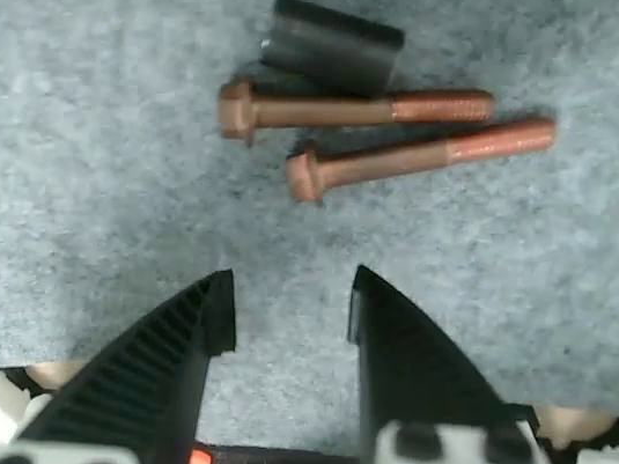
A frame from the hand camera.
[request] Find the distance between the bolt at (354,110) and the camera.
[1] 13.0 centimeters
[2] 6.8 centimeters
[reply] [1] 13.0 centimeters
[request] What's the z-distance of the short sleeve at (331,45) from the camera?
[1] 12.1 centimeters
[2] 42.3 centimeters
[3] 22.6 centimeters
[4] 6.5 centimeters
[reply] [1] 12.1 centimeters
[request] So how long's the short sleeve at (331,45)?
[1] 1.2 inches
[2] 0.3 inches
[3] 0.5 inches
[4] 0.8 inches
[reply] [1] 1.2 inches
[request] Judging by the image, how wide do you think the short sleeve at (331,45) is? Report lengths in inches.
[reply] 0.7 inches
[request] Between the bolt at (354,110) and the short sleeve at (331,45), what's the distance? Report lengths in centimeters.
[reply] 1.7 centimeters
